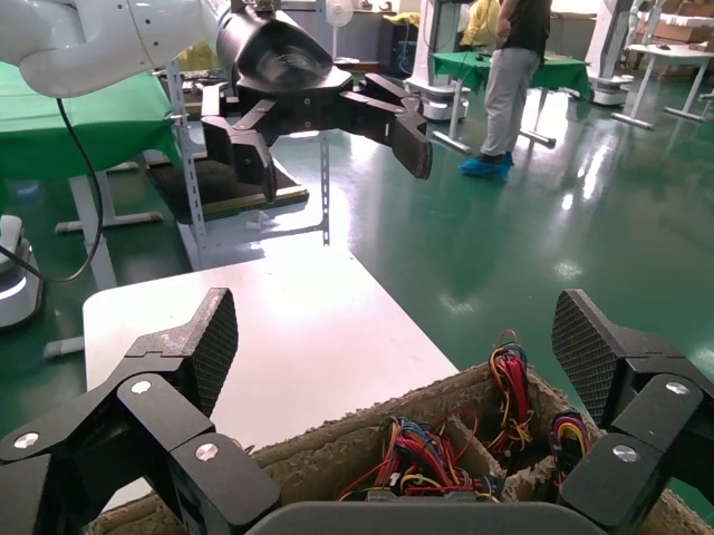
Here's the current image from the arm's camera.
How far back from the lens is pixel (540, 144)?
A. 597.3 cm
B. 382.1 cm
B.
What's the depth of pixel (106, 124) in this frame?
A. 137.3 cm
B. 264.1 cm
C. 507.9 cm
A.
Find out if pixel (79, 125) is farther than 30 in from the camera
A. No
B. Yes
B.
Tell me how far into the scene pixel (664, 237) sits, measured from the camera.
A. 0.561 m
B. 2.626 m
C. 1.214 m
B.
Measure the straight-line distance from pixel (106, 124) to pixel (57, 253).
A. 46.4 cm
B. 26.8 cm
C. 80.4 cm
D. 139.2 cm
D.
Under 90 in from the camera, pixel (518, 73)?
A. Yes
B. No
B.
